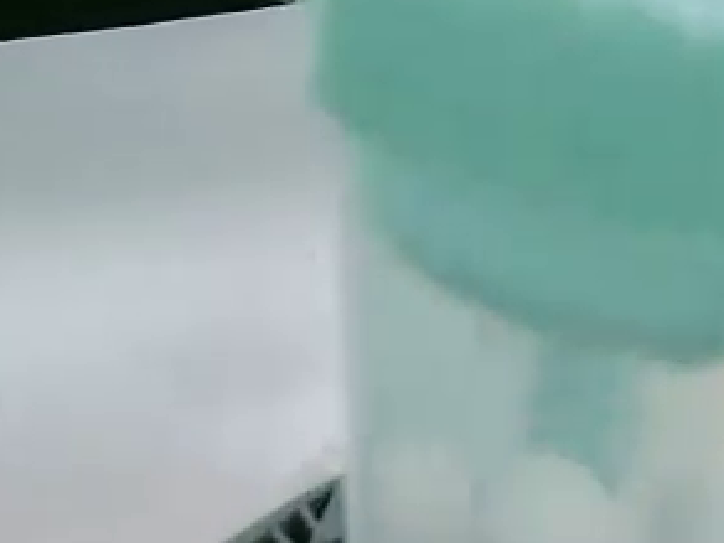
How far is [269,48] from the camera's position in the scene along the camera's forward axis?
1.453 feet

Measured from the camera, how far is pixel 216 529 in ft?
0.907

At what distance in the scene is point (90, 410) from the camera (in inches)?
12.11

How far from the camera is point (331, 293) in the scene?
1.111 ft

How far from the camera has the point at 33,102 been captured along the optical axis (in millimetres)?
420

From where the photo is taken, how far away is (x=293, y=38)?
44.9cm

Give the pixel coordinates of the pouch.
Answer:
[628, 107]

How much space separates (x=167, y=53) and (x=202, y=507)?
21.9 cm

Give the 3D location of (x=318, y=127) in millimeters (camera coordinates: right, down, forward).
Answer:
(-15, -51, 402)

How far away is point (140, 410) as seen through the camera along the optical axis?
1.007 feet

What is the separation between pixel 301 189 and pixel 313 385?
88mm

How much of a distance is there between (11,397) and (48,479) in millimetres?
33

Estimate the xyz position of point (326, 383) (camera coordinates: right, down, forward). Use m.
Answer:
(-0.010, 0.031, 0.311)

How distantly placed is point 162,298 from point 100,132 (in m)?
0.092

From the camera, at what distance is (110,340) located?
0.328 meters
